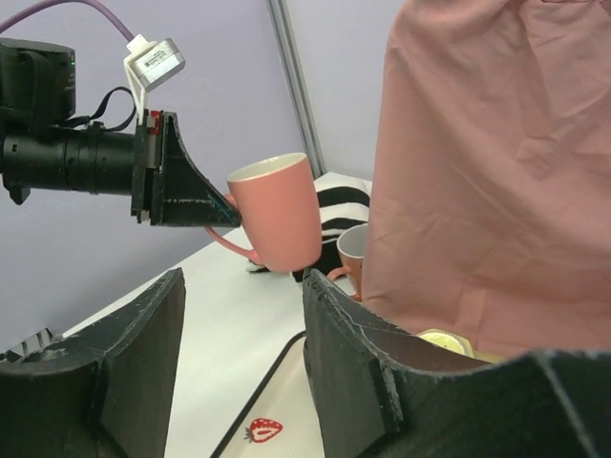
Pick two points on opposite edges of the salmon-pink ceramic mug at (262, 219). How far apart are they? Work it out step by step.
Actual size ~ 11.1 cm
Endpoints: (251, 164), (273, 271)
Apparent size = sqrt((273 - 251)**2 + (271 - 164)**2) = 109 px
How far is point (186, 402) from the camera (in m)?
0.55
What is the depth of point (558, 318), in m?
0.47
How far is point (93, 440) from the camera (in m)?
0.06
